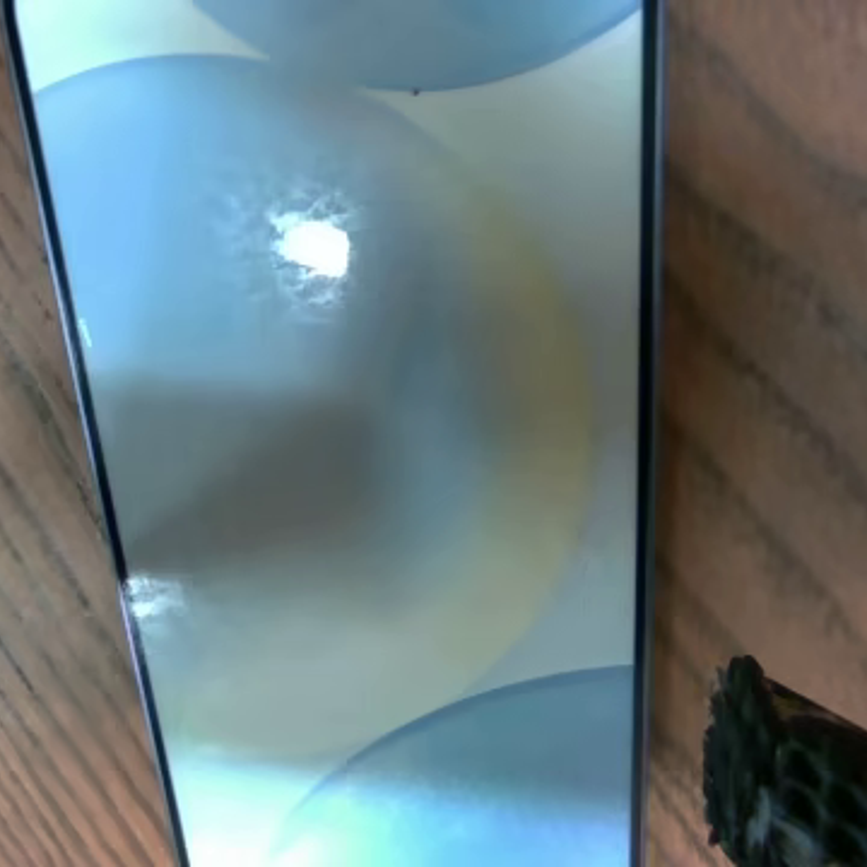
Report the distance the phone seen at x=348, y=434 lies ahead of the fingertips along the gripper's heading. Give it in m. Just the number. 0.029
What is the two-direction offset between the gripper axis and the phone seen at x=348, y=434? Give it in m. right by 0.001 / up by 0.023
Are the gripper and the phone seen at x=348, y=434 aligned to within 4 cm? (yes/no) Yes
